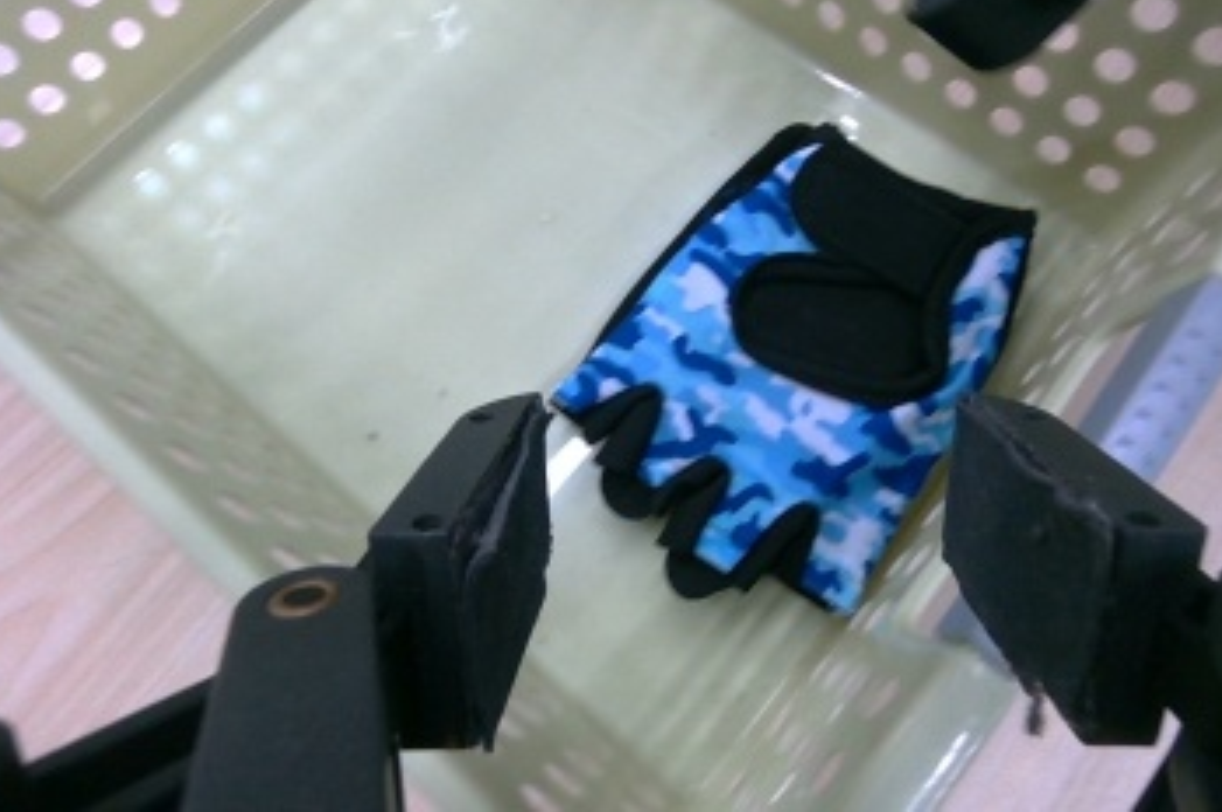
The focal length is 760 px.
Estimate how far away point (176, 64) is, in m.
0.239
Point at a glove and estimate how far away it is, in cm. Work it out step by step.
Pixel: (800, 341)
Opposite edges: (666, 569), (890, 172)
Size in pixels = √((890 − 666)² + (569 − 172)²) = 456 px
Real size ≈ 11.7 cm
Distance from the camera = focal length × real size / size in pixels = 760 × 11.7 / 456 = 19.5 cm
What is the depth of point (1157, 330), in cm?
13.5
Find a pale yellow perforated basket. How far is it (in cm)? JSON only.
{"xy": [320, 190], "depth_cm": 23.9}
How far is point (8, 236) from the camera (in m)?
0.187
